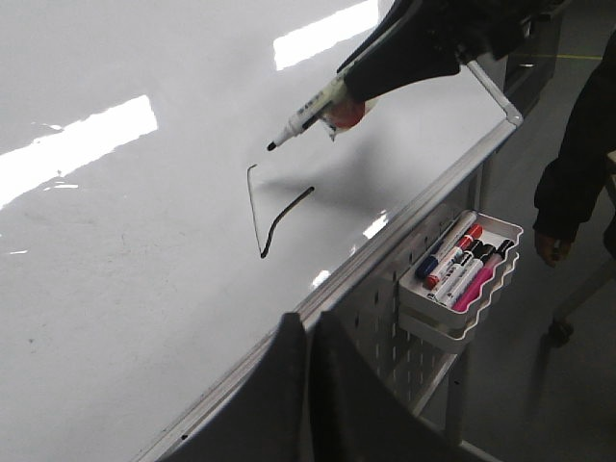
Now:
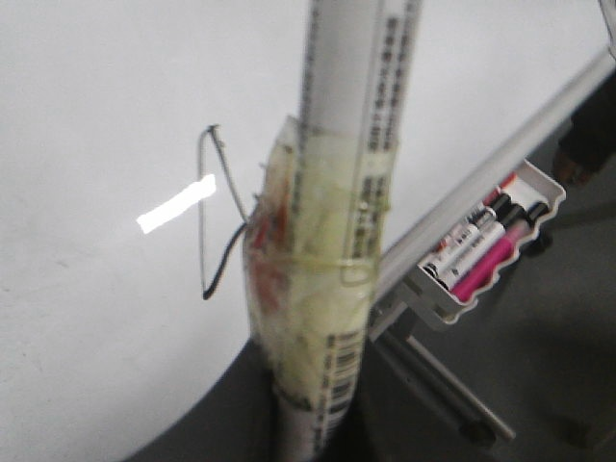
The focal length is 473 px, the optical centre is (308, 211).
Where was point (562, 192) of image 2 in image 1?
[521, 230]
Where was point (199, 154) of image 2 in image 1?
[246, 179]
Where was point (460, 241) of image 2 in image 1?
[449, 275]
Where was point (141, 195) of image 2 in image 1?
[219, 200]
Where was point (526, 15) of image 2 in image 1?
[429, 101]
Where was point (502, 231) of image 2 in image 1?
[481, 263]
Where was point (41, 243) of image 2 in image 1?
[172, 222]
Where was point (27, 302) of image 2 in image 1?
[168, 252]
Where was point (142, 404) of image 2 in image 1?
[236, 316]
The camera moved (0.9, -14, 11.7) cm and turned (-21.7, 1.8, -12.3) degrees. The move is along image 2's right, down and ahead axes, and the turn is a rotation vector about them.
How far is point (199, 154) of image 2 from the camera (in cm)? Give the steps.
Same point in image 1: (246, 179)
Lens distortion: small
With the camera's turn undone = (246, 179) rotated by (21.7, -1.8, 12.3) degrees = (253, -31)
Disparity in y = -31 - 154 = -185 px
Pixels from centre = -31 - 211 = -242 px
Depth = (focal length * move down - pixels from centre * move ahead) / disparity = (473 * (-14) - (-242) * 11.7) / (-185) = (-6622 - (-2831.4)) / (-185) = -3790.6 / (-185) = 20.5 cm
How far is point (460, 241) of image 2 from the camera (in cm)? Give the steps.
Same point in image 1: (449, 275)
Lens distortion: small
With the camera's turn undone = (449, 275) rotated by (21.7, -1.8, 12.3) degrees = (437, 122)
Disparity in y = 122 - 241 = -119 px
Pixels from centre = 122 - 211 = -89 px
Depth = (focal length * move down - pixels from centre * move ahead) / disparity = (473 * (-14) - (-89) * 11.7) / (-119) = (-6622 - (-1041.3)) / (-119) = -5580.7 / (-119) = 46.9 cm
